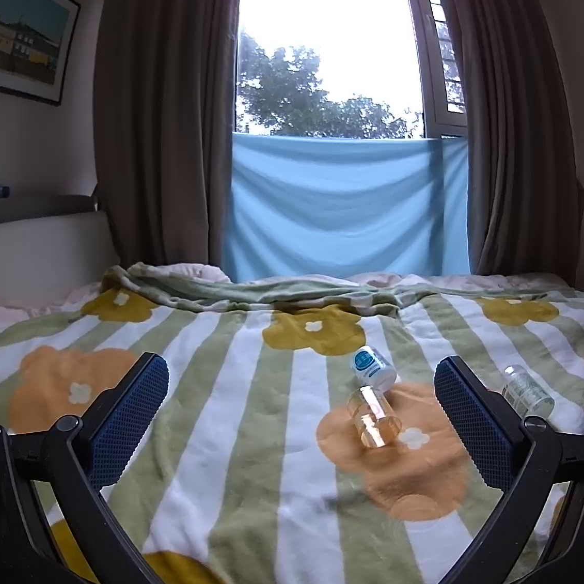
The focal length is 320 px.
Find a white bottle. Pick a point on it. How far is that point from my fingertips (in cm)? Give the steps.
Where the fingertips would meet: at (302, 349), depth ≈ 13.1 cm
White bottle: at (373, 372), depth ≈ 50.5 cm
Ahead = object depth - fingertip depth = 50.5 - 13.1 = 37.4 cm
Right of the fingertips ≈ 11.9 cm
Down from the fingertips ≈ 14.3 cm
Distance = sqrt(ahead^2 + right^2 + down^2) = sqrt(37.4^2 + 11.9^2 + 14.3^2) = 41.8 cm
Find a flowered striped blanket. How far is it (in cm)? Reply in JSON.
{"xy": [252, 495], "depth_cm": 30.5}
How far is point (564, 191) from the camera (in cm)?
104.9
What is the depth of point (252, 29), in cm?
117.2
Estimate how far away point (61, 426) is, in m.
0.060
